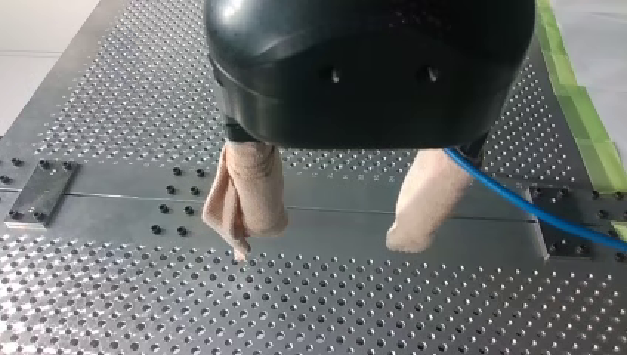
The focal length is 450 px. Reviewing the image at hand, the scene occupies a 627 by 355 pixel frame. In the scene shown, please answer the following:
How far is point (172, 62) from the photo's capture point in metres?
0.726

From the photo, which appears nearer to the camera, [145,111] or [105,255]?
[105,255]

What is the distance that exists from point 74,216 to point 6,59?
5.500 ft

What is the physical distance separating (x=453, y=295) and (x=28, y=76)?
185.6 cm

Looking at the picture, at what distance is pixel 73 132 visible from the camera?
2.044 feet

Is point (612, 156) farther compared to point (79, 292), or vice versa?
point (612, 156)

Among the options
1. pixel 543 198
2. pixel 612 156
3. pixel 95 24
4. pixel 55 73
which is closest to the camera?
pixel 543 198

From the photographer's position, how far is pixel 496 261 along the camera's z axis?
19.76 inches

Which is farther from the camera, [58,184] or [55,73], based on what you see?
[55,73]

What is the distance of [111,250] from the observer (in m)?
0.506

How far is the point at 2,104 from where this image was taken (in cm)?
162.6

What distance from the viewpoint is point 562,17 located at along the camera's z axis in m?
0.825

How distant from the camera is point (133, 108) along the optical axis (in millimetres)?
655

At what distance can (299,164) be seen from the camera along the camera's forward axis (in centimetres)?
59.1

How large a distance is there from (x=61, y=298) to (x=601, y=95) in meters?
0.775

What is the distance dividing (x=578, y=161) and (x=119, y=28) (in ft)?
2.473

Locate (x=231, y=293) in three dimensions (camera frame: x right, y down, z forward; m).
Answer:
(-0.092, 0.108, 0.475)

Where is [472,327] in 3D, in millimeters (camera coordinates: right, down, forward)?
(155, 137, 453)

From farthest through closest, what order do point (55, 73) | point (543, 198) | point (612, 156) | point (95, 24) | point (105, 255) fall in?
point (95, 24) > point (55, 73) > point (612, 156) > point (543, 198) > point (105, 255)

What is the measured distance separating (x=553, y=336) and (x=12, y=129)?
2.362 feet

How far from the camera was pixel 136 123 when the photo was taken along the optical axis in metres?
0.636

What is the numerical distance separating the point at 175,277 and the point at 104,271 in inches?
3.08

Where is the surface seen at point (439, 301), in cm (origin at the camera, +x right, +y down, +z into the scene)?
(12.7, 11.5, 47.1)
